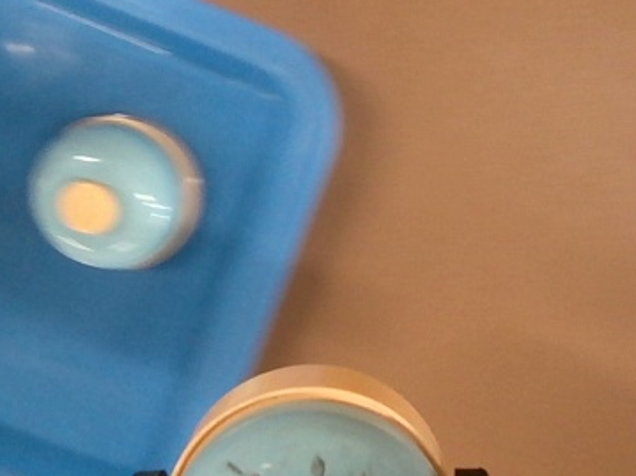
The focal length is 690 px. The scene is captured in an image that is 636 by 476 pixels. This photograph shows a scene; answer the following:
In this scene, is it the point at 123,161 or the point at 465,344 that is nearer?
the point at 123,161

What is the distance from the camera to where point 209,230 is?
30.0 cm

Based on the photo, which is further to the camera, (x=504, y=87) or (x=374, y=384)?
(x=504, y=87)

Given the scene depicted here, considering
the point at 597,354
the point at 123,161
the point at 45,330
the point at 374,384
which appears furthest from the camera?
the point at 45,330

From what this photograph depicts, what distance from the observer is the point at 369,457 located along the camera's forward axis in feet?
0.41

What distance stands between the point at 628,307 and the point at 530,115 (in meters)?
0.09

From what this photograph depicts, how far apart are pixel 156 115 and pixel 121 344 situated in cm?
10.4

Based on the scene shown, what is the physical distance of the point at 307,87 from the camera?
0.832ft

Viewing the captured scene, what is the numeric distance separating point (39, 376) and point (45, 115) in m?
0.12

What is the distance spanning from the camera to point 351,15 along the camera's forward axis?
0.909 ft

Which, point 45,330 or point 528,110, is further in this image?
point 45,330

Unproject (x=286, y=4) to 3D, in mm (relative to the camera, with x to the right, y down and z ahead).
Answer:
(-13, -94, 279)

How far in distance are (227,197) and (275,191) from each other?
3.0cm

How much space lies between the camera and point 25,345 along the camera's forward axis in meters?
0.32

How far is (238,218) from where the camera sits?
0.30 metres

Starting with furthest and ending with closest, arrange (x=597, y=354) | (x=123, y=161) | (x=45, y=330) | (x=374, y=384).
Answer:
(x=45, y=330)
(x=597, y=354)
(x=123, y=161)
(x=374, y=384)

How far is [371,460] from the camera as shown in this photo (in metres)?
0.12

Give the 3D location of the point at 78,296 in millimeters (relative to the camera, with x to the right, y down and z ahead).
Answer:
(-107, 26, 312)

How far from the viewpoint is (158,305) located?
309mm

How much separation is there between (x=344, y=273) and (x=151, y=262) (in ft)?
0.27

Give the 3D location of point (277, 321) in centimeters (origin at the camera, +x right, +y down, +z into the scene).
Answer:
(-1.8, 3.7, 30.7)

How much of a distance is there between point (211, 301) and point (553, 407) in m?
0.16

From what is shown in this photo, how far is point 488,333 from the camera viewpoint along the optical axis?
0.981ft
